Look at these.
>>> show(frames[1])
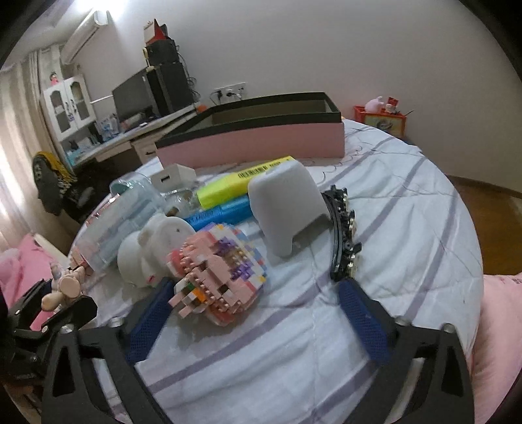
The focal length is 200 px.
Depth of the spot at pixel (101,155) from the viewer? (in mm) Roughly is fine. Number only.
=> 1176
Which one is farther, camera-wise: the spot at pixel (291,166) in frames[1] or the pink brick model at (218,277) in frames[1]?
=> spot at pixel (291,166) in frames[1]
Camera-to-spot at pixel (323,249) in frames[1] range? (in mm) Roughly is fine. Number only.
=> 132
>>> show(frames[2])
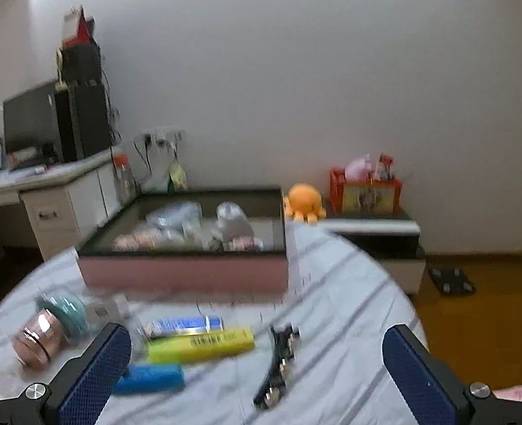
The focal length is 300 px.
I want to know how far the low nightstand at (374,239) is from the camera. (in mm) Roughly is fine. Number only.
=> 1224
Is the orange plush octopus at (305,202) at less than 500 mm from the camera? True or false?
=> false
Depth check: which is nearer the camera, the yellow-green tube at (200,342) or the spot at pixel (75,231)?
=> yellow-green tube at (200,342)
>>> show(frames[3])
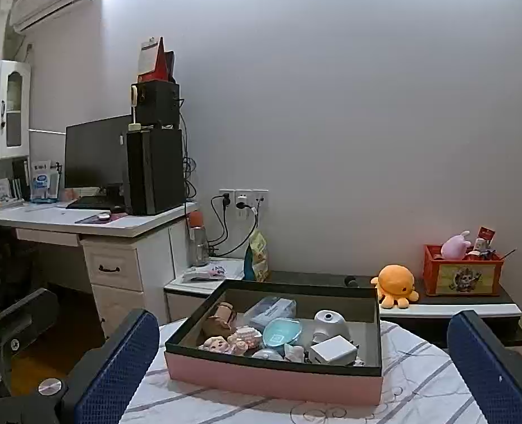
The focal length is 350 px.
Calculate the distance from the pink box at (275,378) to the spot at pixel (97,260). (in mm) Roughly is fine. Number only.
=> 1150
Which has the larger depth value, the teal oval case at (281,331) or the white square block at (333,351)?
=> teal oval case
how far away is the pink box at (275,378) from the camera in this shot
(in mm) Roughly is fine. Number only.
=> 380
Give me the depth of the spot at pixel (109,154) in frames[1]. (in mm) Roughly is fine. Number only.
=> 1147
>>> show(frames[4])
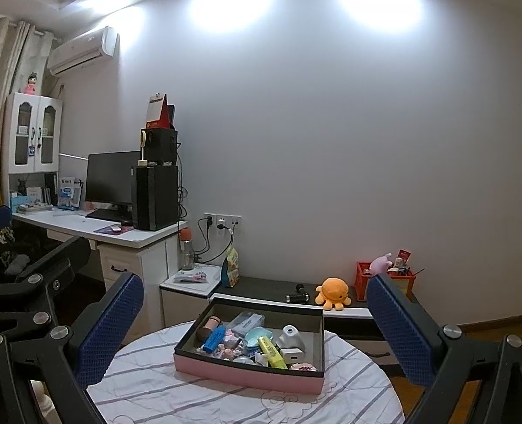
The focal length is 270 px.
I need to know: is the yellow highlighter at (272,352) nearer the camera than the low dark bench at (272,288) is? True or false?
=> true
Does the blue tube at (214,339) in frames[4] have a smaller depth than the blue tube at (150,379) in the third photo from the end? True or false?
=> false
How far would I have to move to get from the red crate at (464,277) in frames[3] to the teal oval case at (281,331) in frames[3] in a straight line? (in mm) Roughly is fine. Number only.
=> 1066
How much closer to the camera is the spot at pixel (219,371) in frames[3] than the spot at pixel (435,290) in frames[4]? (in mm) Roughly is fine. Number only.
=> 1045
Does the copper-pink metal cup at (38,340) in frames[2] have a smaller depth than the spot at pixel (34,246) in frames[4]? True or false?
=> true
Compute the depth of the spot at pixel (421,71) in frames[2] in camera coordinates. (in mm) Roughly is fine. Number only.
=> 1273
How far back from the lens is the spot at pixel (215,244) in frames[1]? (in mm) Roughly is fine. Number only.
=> 106
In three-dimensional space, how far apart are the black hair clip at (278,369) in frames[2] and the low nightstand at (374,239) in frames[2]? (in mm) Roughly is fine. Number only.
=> 1099
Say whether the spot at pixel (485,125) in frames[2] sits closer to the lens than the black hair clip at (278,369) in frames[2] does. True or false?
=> false
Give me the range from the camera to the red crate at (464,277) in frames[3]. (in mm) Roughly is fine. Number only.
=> 1201
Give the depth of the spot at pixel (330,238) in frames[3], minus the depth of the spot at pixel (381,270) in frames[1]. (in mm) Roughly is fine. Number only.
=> 1445
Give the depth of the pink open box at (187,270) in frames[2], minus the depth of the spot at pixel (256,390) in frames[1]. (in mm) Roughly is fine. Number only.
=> 272
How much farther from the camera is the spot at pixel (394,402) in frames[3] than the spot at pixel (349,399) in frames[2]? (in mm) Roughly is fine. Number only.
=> 147
